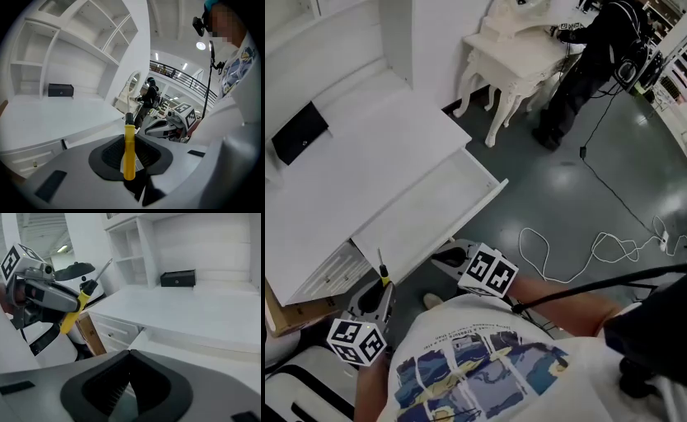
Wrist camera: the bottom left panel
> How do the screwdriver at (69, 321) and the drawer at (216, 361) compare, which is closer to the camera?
the screwdriver
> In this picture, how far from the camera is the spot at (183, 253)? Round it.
approx. 67 centimetres
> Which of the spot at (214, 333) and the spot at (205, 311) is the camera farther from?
the spot at (205, 311)
